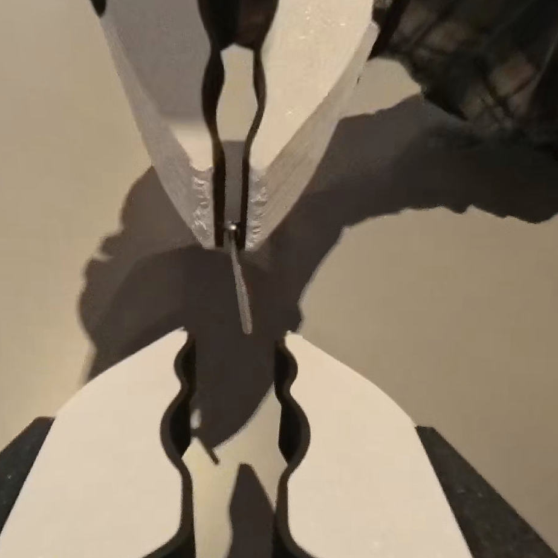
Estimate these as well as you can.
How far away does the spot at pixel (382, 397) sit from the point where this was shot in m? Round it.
Maybe 0.10 m.

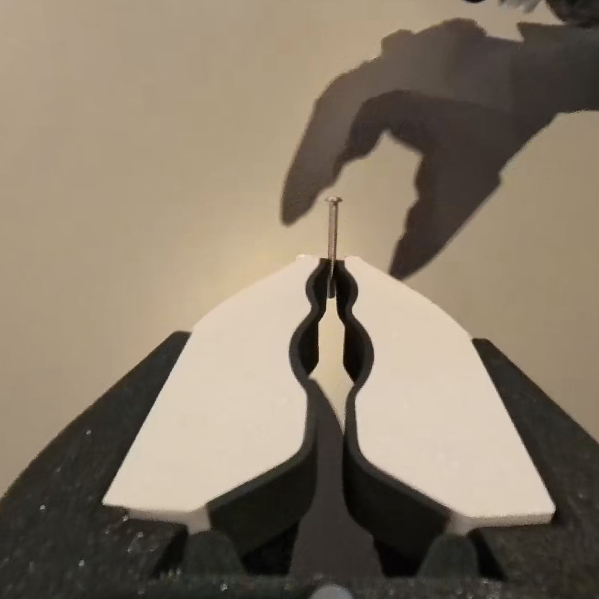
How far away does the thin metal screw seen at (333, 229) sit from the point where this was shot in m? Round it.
Maybe 0.23 m.

